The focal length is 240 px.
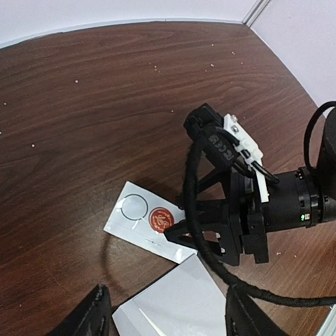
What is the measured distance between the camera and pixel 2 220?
211 mm

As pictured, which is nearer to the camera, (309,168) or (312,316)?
(309,168)

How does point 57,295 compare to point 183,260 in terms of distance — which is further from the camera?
point 183,260

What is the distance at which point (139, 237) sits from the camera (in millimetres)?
261

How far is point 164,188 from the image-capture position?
301 millimetres

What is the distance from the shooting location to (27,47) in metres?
0.317

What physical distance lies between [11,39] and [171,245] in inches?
17.06

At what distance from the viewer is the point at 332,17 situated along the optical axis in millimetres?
472

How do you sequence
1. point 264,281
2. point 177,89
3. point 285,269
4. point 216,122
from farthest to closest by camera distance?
point 177,89 > point 285,269 > point 264,281 > point 216,122

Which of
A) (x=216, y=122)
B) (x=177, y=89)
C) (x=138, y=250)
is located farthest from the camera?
(x=177, y=89)

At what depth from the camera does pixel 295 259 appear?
33.0 centimetres

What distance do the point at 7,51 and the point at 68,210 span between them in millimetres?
296

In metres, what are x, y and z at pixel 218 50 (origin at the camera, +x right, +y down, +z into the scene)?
(0.117, -0.274, 0.498)

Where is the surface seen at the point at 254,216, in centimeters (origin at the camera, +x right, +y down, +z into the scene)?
(6.9, 3.8, 17.6)

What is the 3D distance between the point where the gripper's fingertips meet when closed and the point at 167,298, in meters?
0.175

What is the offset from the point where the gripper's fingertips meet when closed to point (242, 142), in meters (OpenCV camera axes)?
(0.058, -0.076, 0.086)

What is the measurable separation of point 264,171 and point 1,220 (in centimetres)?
27.1

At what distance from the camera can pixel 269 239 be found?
12.89 inches

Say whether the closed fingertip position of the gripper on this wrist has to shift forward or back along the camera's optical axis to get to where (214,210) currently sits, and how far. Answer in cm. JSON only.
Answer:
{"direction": "forward", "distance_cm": 11.2}

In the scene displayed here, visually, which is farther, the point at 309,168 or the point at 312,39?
the point at 312,39

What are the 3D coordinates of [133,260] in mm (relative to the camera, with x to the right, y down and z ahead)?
(-39, 104, 248)

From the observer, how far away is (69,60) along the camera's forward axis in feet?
1.099

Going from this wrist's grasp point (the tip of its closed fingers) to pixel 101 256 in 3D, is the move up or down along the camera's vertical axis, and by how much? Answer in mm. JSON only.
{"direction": "down", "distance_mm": 40}

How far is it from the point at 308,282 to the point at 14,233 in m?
0.439

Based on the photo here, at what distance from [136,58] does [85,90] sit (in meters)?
0.124

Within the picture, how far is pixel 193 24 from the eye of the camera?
1.709ft

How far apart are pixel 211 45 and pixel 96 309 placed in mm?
562
